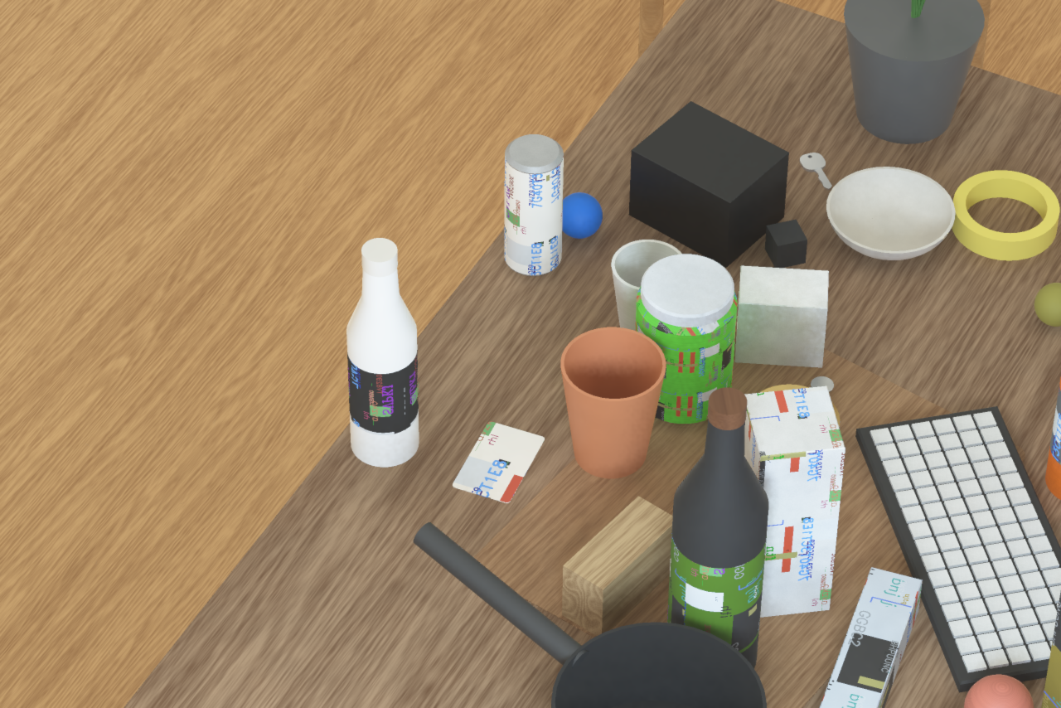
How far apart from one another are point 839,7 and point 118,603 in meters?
1.322

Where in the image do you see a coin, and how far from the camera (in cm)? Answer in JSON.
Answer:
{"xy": [822, 382], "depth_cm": 326.4}

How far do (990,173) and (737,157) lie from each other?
0.832ft

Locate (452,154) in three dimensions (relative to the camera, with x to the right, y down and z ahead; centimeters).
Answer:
(-9.6, -24.4, 445.9)

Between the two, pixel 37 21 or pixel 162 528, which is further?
pixel 37 21

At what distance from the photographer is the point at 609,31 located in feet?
15.185

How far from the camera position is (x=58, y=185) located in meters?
4.413

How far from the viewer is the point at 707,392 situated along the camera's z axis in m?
3.199

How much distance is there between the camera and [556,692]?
288.9cm

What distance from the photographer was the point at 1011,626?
3.040m

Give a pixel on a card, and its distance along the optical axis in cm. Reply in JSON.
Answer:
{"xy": [498, 462], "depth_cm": 319.3}

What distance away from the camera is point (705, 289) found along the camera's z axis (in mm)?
3157

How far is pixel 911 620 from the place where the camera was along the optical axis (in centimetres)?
303.8

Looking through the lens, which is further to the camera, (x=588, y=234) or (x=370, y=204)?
(x=370, y=204)

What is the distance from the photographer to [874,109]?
347.8 cm

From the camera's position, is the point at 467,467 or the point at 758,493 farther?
the point at 467,467

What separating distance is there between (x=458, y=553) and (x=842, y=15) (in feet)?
6.090

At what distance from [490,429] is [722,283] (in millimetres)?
246

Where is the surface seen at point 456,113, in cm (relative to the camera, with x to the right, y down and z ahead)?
(-9.2, -29.8, 451.4)
